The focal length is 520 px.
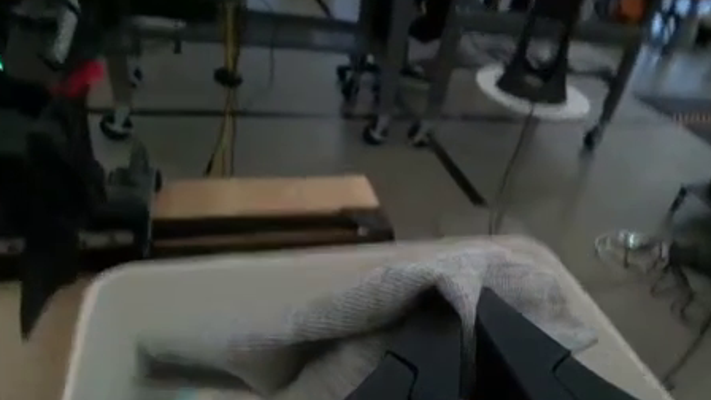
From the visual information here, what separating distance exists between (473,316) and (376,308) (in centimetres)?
2.3

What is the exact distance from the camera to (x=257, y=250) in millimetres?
676

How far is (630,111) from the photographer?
2.86m

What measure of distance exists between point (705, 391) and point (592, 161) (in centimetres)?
125.7

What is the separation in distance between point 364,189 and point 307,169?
1.18 meters

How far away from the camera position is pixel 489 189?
196.2cm

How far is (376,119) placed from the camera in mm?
2354

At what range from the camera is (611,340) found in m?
0.31

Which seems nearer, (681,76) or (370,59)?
(370,59)

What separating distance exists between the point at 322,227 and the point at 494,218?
121.1 cm

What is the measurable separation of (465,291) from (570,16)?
1.62 meters

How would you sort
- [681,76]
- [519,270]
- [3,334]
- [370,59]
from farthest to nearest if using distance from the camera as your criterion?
1. [681,76]
2. [370,59]
3. [3,334]
4. [519,270]

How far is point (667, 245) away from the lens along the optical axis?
1774mm

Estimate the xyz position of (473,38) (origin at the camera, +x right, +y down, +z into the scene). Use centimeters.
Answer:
(55.9, -75.7, 240.1)

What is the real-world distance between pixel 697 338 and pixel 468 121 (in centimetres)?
140.8

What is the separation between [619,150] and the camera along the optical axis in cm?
242.8

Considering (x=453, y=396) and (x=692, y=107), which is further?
(x=692, y=107)

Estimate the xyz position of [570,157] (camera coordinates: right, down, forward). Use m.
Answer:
(0.989, -0.194, 2.280)

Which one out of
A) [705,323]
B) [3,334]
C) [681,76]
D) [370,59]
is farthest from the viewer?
[681,76]

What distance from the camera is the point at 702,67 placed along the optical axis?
331.3 centimetres

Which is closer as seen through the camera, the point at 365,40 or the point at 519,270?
the point at 519,270

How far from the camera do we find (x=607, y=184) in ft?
6.91

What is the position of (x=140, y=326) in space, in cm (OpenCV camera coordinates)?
(-12.4, 7.4, 31.0)
